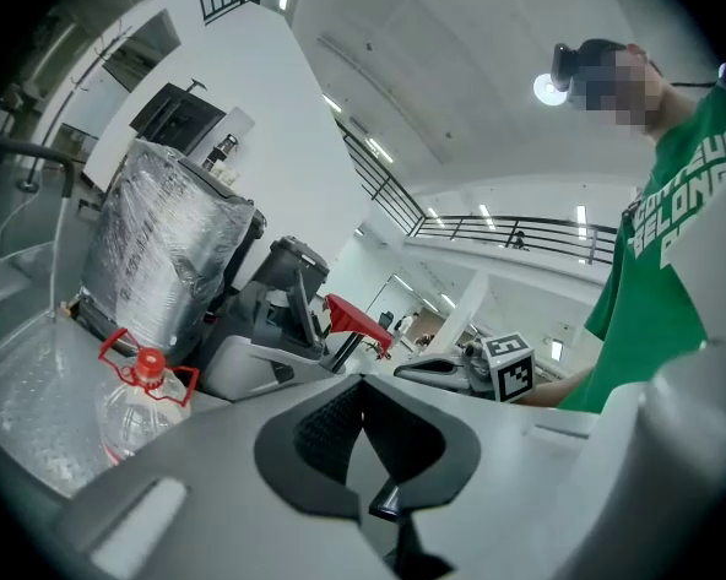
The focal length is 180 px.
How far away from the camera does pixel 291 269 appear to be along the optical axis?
150.6 centimetres

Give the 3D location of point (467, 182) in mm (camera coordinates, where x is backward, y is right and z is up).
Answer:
(-4298, 2939, 3009)

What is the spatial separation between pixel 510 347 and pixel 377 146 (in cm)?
765.9

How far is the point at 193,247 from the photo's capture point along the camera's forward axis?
0.601 metres

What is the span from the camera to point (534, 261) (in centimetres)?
193.0

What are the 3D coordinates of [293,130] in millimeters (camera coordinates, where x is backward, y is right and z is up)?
(-1737, -846, 1944)

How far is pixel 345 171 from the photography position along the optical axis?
2.172 meters

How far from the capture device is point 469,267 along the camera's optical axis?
9.474 ft

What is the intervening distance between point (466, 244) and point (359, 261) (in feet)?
10.528

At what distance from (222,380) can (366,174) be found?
4.727 meters

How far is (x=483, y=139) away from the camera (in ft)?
10.477

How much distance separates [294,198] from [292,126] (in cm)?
92.4

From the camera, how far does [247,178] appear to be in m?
1.727

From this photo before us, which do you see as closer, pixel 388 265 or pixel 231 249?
pixel 231 249

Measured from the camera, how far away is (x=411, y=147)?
5.175 m

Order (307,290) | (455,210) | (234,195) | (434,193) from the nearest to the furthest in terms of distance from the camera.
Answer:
(234,195) < (307,290) < (434,193) < (455,210)

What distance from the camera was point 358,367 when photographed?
285.5 cm

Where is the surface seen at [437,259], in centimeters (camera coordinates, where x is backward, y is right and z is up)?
(-355.2, 150.2, 61.8)

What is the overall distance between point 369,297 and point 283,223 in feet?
14.165

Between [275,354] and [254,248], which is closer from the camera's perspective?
[275,354]

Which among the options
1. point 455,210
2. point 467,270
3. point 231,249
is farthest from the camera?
point 455,210

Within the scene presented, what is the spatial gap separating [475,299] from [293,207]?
9.379ft

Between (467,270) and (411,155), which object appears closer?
(467,270)
